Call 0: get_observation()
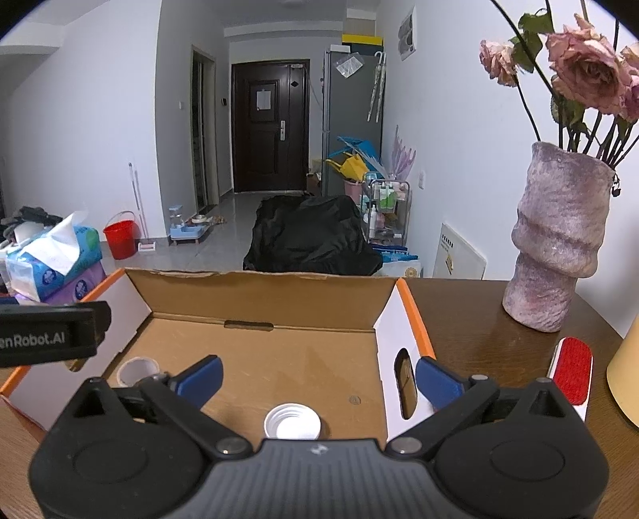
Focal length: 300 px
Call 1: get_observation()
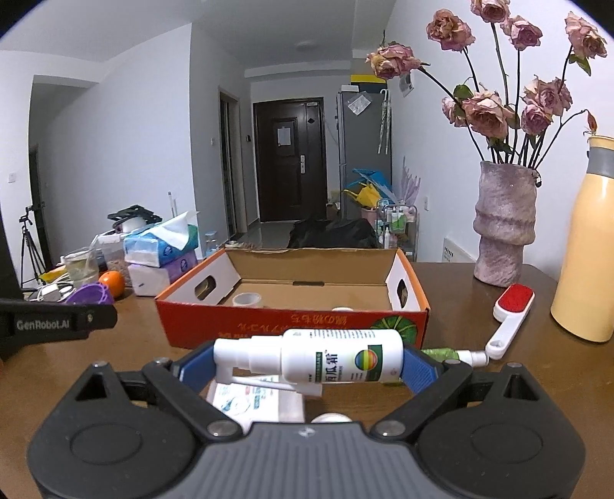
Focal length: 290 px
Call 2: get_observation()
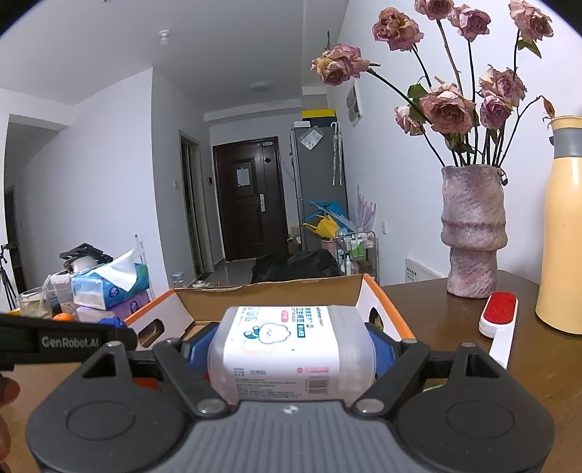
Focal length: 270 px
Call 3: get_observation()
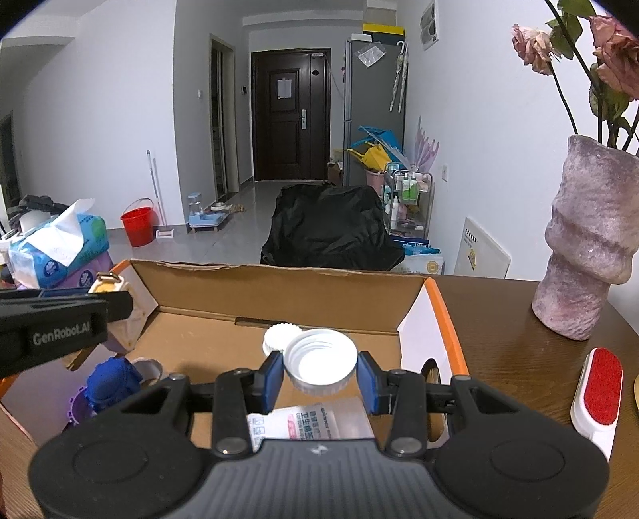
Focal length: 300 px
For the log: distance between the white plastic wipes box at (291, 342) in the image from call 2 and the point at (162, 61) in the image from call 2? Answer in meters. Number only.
3.31

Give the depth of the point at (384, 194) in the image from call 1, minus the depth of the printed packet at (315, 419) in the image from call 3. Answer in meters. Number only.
2.26

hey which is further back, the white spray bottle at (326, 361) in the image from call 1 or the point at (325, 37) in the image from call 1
point at (325, 37) in the image from call 1

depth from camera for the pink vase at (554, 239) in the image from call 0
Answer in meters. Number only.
0.27

